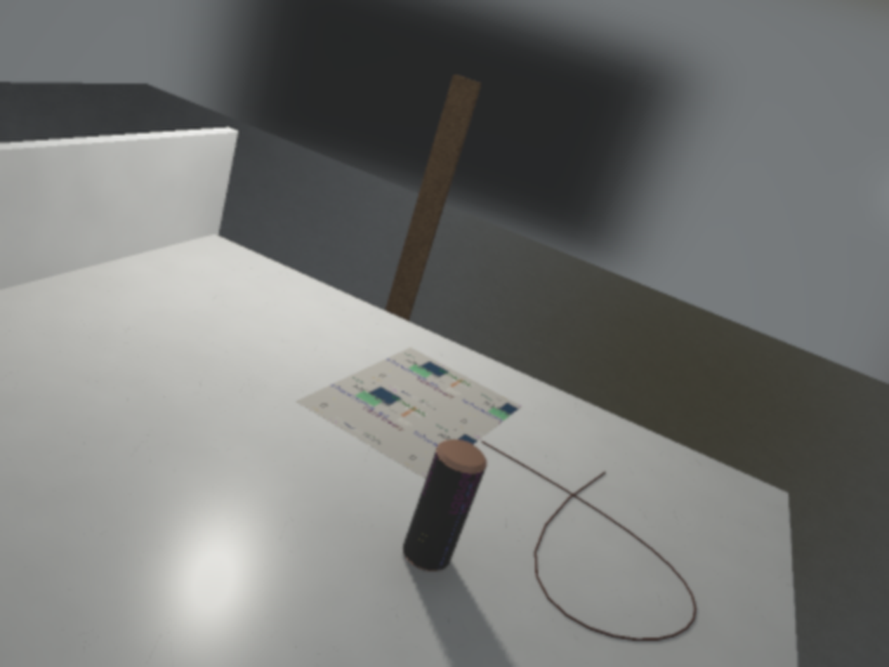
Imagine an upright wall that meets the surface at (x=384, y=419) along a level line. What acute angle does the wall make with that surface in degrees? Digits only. 90
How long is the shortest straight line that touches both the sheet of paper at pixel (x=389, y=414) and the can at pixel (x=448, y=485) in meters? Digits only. 0.111
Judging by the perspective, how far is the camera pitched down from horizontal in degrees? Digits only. 23
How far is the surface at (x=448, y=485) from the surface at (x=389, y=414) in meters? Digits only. 0.319
